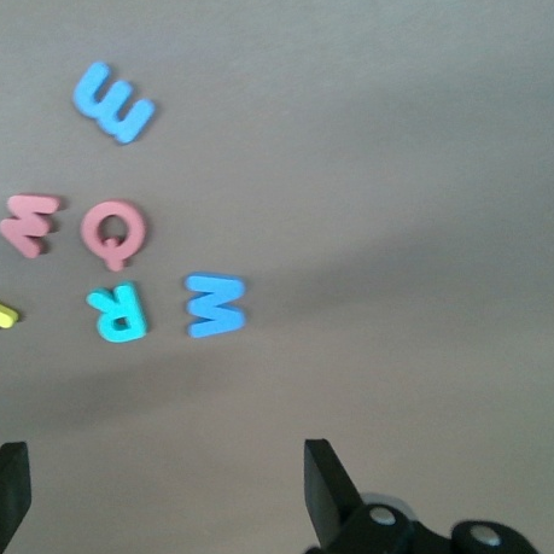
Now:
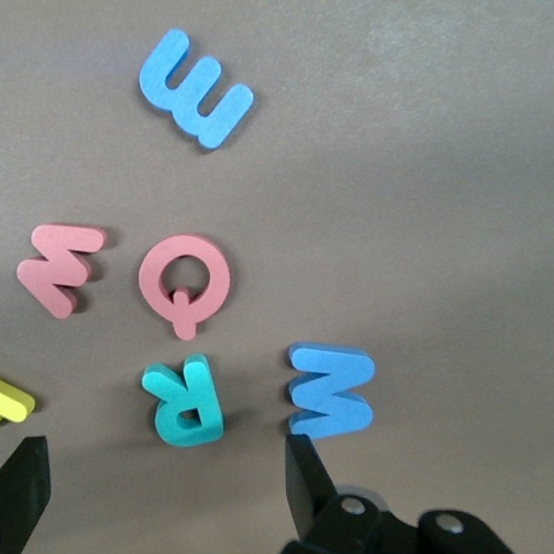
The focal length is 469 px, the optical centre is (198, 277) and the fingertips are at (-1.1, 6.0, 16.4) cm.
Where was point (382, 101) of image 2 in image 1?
[242, 109]
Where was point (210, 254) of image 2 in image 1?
[129, 214]
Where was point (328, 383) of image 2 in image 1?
[213, 299]
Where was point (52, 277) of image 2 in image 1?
[22, 230]
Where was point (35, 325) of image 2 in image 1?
[14, 262]
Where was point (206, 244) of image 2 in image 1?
[126, 207]
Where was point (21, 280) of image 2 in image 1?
[1, 233]
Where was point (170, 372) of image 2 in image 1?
[106, 293]
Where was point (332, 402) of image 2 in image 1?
[217, 311]
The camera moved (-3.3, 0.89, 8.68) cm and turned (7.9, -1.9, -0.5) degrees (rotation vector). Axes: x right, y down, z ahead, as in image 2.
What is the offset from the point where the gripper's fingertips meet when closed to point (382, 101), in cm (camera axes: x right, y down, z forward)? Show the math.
In image 1: (242, 109)
Lens distortion: small
With the camera's turn undone = (242, 109) rotated by (-7.9, 1.9, 0.5) degrees = (257, 179)
Disparity in x = 257 - 382 = -125 px
Pixels from centre = 257 - 198 = 59 px
Depth = (focal length * move right - pixels from centre * move ahead) / disparity = (469 * (-3.3) - 59 * 8.68) / (-125) = (-1547.7 - 512.12) / (-125) = -2059.82 / (-125) = 16.5 cm
Right of the camera = (x - centre x) * depth / focal length = (382 - 198) * 16.5 / 469 = 6.5 cm
Down from the camera = (y - centre y) * depth / focal length = (101 - 277) * 16.5 / 469 = -6.2 cm
From the fingertips = (right, down, depth) - fingertips = (6.5, -6.2, 16.5) - (-1.1, 6.0, 16.4) = (7.6, -12.2, 0.1) cm
Is that point where the fingertips would close? no
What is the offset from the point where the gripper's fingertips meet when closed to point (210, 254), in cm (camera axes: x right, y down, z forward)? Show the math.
In image 1: (129, 214)
Lens distortion: small
With the camera's turn undone = (129, 214) rotated by (-7.9, 1.9, 0.5) degrees = (146, 279)
Disparity in x = 146 - 210 = -64 px
Pixels from centre = 146 - 198 = -52 px
Depth = (focal length * move right - pixels from centre * move ahead) / disparity = (469 * (-3.3) - (-52) * 8.68) / (-64) = (-1547.7 - (-451.36)) / (-64) = -1096.34 / (-64) = 17.1 cm
Right of the camera = (x - centre x) * depth / focal length = (210 - 198) * 17.1 / 469 = 0.4 cm
Down from the camera = (y - centre y) * depth / focal length = (254 - 277) * 17.1 / 469 = -0.8 cm
From the fingertips = (right, down, depth) - fingertips = (0.4, -0.8, 17.1) - (-1.1, 6.0, 16.4) = (1.5, -6.8, 0.7) cm
Is that point where the fingertips would close? no
